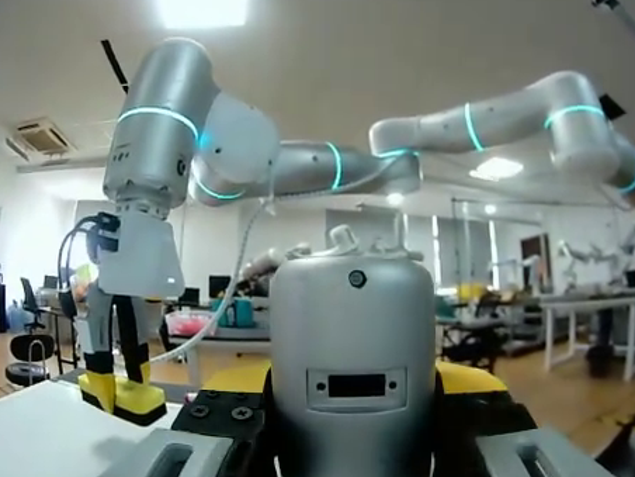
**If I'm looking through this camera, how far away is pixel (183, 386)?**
Roughly 18.9 inches

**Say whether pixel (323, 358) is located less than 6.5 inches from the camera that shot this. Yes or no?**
Yes

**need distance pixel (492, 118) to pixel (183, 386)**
Roughly 29.9 inches

